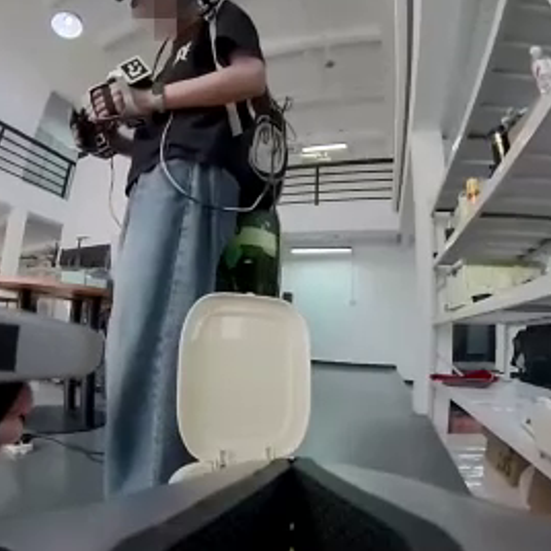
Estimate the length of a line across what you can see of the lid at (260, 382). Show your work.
Real size ≈ 18.6 cm
Endpoints: (177, 382), (311, 382)
Apparent size = 311 - 177 = 134 px
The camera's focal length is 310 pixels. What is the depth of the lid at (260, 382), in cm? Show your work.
Depth = focal length · real size / apparent size = 310 · 18.6 / 134 = 43.0 cm
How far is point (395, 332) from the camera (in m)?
4.73
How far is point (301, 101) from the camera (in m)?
5.50
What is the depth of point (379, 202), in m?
4.39
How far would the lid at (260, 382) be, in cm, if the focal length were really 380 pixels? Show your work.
Depth = focal length · real size / apparent size = 380 · 18.6 / 134 = 52.7 cm
